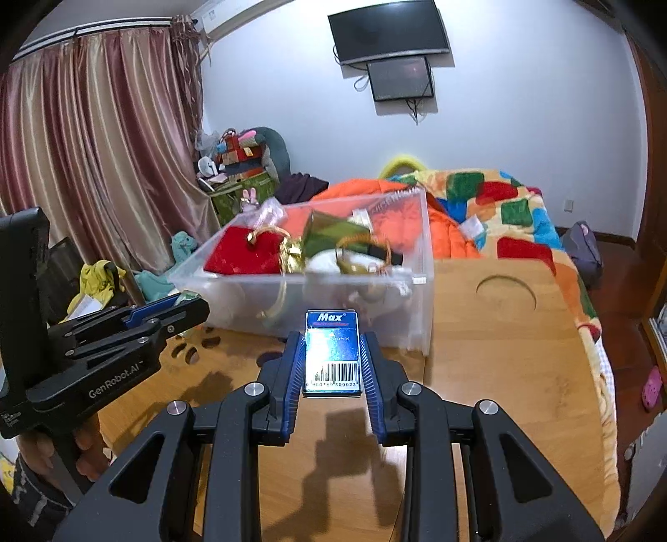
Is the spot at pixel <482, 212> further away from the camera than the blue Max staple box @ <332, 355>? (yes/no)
yes

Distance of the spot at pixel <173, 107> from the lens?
Roughly 4.8 ft from the viewpoint.

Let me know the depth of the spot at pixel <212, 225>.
Approximately 6.2 ft.

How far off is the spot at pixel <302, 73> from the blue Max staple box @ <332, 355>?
They're about 6.7 ft apart.

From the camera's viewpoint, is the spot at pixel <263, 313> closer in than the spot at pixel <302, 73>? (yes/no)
yes

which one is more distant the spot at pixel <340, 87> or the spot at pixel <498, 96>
The spot at pixel <340, 87>, I'd say.

